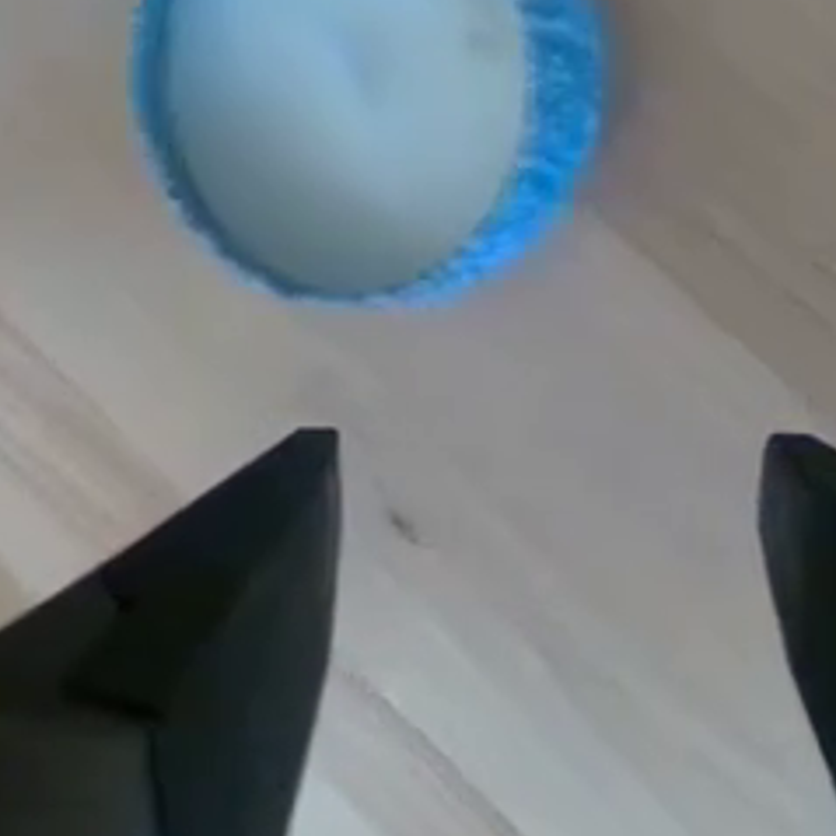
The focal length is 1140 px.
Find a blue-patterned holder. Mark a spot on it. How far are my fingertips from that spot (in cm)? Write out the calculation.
Where the fingertips would meet: at (567, 483), depth ≈ 10.9 cm
Blue-patterned holder: at (568, 43), depth ≈ 14.5 cm
Ahead = object depth - fingertip depth = 14.5 - 10.9 = 3.6 cm
Right of the fingertips ≈ 0.4 cm
Down from the fingertips ≈ -5.0 cm
Total distance = √(ahead² + right² + down²) = √(3.6² + 0.4² + (-5.0)²) = 6.2 cm
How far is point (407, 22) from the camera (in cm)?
14.3
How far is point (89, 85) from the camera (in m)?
0.20
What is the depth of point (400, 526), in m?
0.20
